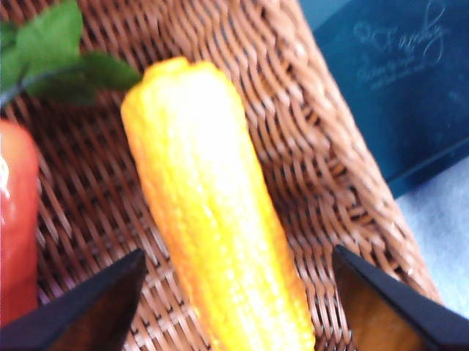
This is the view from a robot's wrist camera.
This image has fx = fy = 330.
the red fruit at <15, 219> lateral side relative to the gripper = left
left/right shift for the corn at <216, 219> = left by 0.9 centimetres
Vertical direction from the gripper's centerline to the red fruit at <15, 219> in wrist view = up
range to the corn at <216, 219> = 11.5 centimetres
